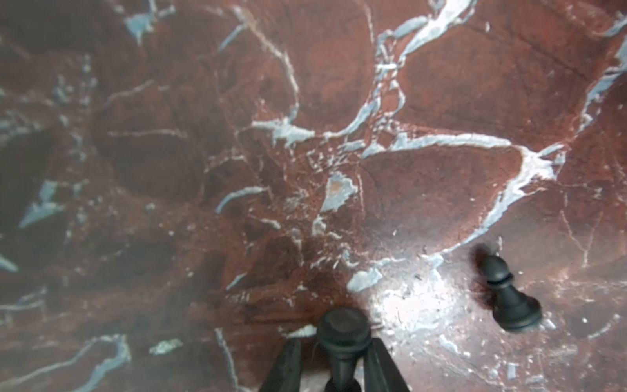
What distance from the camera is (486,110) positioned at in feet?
0.287

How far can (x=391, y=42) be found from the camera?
0.084 m

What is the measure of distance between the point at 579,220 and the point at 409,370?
0.281ft

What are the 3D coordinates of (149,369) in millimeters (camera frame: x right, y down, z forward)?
(-57, 58, 97)

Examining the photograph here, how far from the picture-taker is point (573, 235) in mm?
95

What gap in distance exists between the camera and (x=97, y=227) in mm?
89

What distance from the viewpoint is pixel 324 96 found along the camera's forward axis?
86 millimetres

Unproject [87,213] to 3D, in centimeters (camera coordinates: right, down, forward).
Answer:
(-7.1, 0.5, 8.9)

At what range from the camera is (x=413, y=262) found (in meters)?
0.094

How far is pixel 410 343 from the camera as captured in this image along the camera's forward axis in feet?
0.324

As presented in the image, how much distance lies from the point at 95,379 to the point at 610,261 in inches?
7.80

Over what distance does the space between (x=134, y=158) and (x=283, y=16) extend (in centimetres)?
6.2

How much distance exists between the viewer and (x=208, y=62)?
8.4 centimetres

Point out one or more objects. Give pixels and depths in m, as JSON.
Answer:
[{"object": "black pawn", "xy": [506, 291], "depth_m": 0.089}]

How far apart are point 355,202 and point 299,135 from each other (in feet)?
0.094
